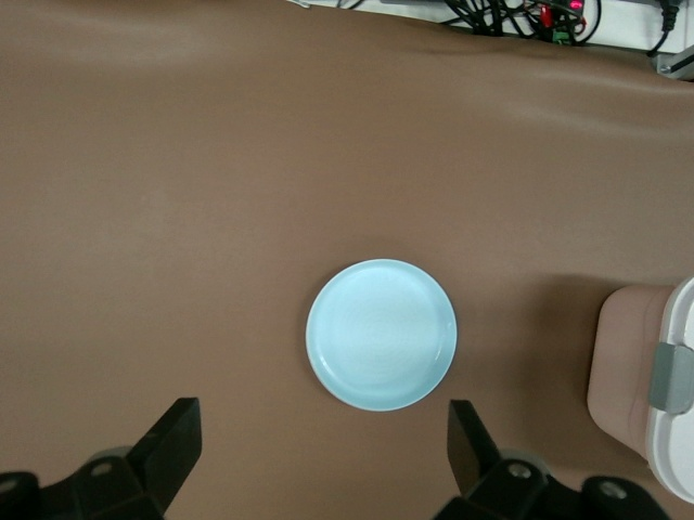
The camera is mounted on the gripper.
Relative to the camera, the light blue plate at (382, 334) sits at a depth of 52.9 centimetres.
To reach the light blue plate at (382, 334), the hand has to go right.
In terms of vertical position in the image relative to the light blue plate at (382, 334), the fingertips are further down.
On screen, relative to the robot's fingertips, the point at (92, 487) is lower.
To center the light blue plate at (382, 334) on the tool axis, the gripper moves 5.0 centimetres to the right and 5.7 centimetres down.
